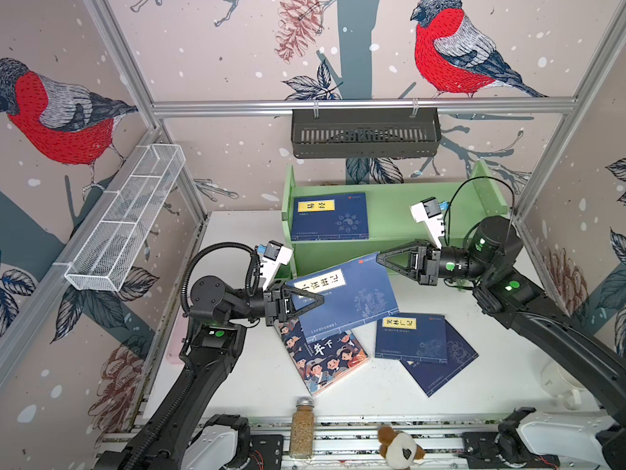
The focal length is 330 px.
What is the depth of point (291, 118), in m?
0.906
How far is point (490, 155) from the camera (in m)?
1.097
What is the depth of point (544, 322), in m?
0.494
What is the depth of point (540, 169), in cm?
110.5
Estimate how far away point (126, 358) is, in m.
0.855
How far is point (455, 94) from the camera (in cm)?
94.6
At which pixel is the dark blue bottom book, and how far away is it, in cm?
(431, 376), 84.5 cm
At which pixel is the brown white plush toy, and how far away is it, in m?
(395, 446), 0.732 m
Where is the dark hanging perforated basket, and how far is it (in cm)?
(334, 132), 107.7 cm
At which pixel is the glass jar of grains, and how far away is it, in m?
(303, 425), 0.740 m
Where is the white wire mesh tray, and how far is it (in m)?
(124, 232), 0.763 m
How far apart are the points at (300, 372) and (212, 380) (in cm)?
34.7
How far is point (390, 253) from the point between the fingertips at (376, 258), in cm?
2.7
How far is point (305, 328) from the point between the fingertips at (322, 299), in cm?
6.3
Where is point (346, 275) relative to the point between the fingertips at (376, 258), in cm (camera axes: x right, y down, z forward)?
-5.6, 3.3, 0.8
